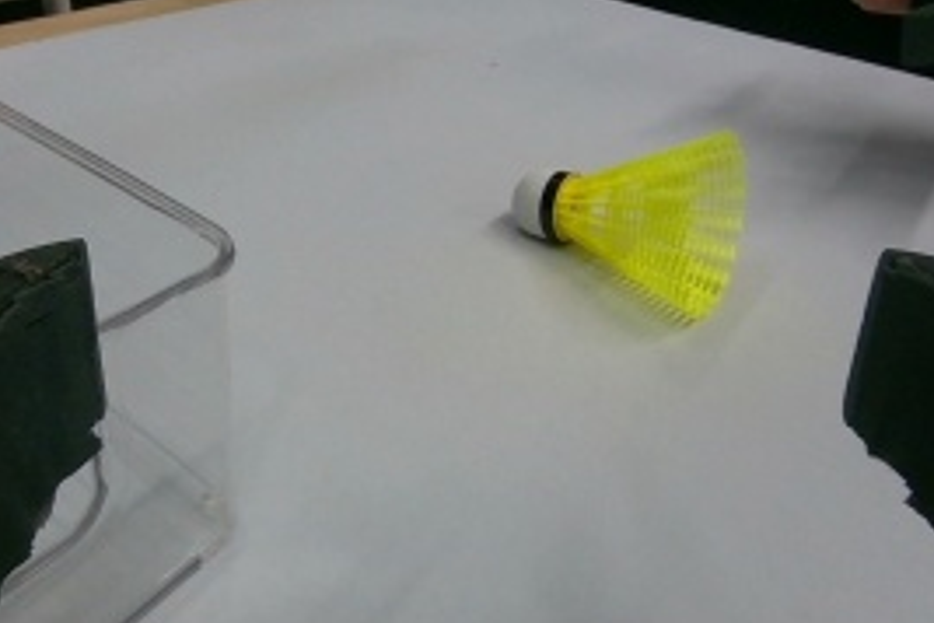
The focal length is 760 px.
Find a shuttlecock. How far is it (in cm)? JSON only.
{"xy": [652, 222], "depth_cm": 26.5}
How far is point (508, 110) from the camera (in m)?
0.408
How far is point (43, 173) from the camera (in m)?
0.177
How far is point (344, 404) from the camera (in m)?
0.214
